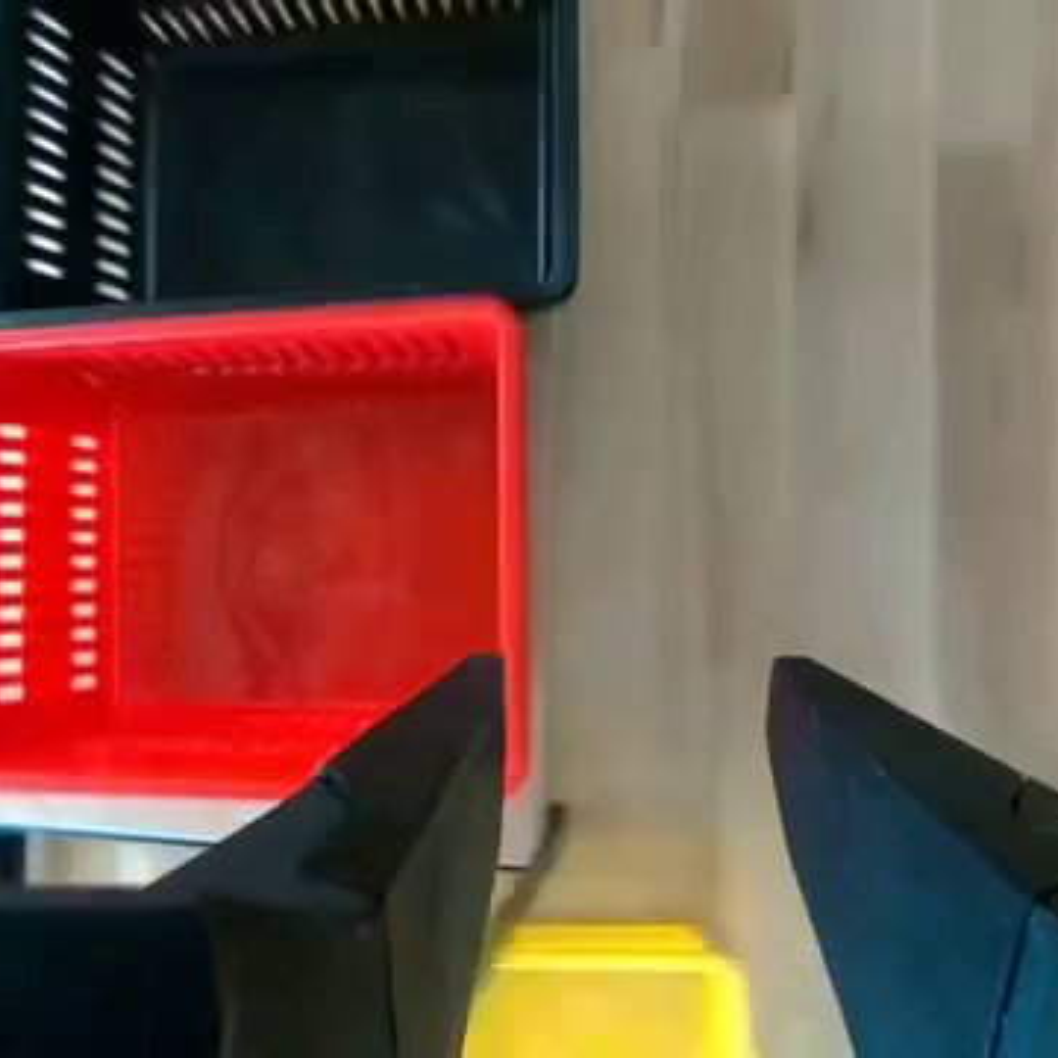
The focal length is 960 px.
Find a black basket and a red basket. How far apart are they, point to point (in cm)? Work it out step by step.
Black basket: pixel (257, 151), depth ≈ 33.1 cm
Red basket: pixel (230, 556), depth ≈ 30.9 cm
Difference in the image plane ≈ 14.1 cm
Depth difference = 33.1 - 30.9 = 2.2 cm
Total distance = sqrt(difference in the image plane^2 + depth difference^2) = sqrt(14.1^2 + 2.2^2) = 14.3 cm
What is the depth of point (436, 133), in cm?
32.2
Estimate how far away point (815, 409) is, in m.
0.31
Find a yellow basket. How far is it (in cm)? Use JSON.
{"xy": [603, 988], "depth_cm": 31.3}
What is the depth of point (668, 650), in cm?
31.5
